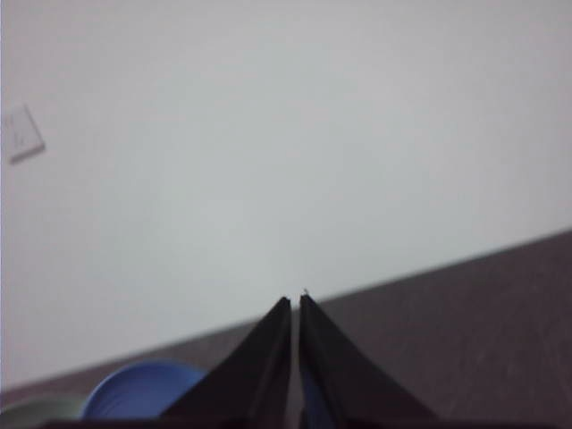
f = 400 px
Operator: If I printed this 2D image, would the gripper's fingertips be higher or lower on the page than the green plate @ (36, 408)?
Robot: Higher
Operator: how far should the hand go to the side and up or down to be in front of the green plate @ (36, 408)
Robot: Left 263 mm, down 264 mm
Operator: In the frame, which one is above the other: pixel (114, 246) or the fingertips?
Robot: Pixel (114, 246)
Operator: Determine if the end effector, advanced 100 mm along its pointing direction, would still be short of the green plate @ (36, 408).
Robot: Yes
